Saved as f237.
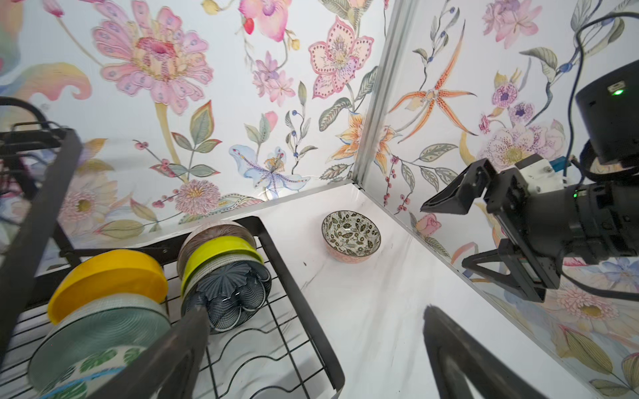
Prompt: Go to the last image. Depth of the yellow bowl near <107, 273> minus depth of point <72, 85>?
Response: About -0.061 meters.

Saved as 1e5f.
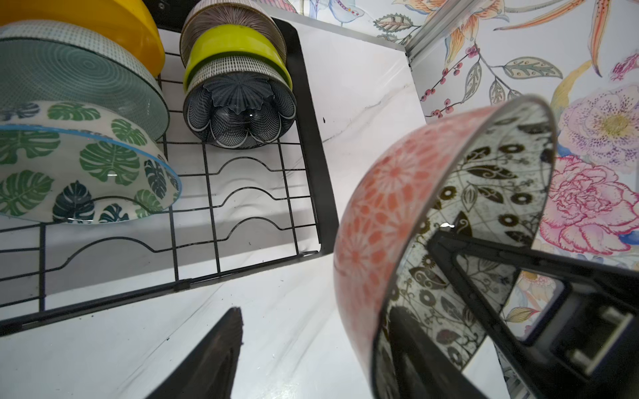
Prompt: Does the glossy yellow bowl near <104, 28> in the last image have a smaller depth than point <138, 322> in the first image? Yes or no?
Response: Yes.

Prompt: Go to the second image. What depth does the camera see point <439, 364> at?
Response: About 0.064 meters.

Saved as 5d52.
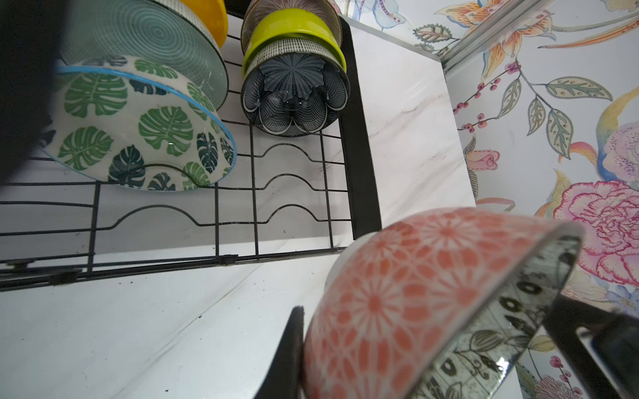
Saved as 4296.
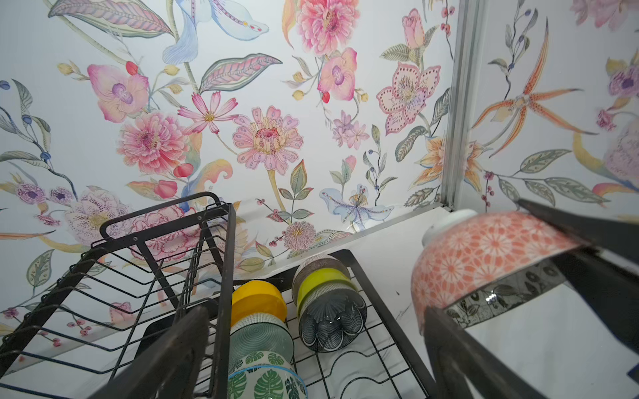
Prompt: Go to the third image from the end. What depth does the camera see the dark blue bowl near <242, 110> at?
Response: About 0.286 meters.

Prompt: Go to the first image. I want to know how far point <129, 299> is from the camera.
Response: About 0.242 meters.

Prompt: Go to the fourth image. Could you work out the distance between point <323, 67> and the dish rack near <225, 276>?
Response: About 0.421 meters.

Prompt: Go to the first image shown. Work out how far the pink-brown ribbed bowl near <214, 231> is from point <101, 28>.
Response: About 0.300 meters.

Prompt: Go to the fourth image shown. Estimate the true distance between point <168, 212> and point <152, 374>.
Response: About 0.511 meters.

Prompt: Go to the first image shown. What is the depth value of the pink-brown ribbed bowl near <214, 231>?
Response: About 0.324 meters.

